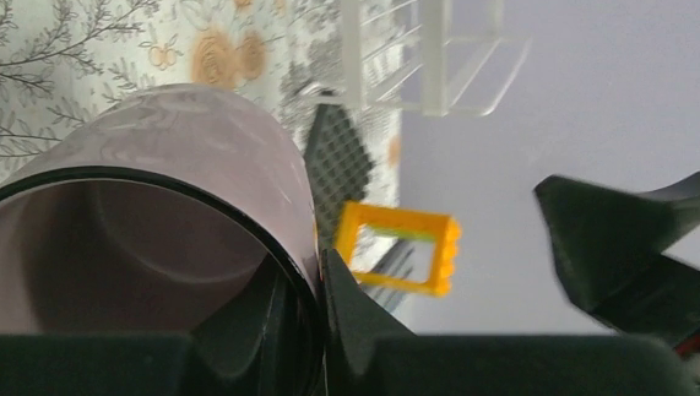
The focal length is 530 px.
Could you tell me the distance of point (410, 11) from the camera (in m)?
0.625

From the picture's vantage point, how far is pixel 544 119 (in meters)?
0.667

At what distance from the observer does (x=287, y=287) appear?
0.111 metres

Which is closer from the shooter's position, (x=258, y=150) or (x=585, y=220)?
(x=258, y=150)

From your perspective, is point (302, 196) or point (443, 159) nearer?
point (302, 196)

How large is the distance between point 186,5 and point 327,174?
20.2 cm

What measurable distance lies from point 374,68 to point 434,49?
21.5cm

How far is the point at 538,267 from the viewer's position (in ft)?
2.387

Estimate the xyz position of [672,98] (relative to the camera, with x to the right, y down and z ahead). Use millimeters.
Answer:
(364, -113, 615)

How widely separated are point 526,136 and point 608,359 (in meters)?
0.683

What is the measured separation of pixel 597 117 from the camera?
0.647 m

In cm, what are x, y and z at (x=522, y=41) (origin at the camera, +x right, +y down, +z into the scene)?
(20.8, -19.0, 64.7)

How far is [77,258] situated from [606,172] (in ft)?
2.108

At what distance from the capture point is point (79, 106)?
0.211 m

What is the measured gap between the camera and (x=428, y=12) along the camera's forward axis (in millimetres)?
317

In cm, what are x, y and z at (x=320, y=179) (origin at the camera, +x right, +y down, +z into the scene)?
(-2.4, -1.5, 42.5)

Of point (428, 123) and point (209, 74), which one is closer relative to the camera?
point (209, 74)

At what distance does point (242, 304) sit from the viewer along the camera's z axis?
97 mm

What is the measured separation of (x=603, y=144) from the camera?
653 mm

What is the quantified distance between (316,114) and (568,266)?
0.775ft

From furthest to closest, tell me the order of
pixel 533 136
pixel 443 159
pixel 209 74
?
pixel 443 159 > pixel 533 136 > pixel 209 74

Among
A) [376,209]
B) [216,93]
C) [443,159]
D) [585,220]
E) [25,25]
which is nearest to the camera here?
[216,93]

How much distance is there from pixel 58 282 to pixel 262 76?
22.1 centimetres
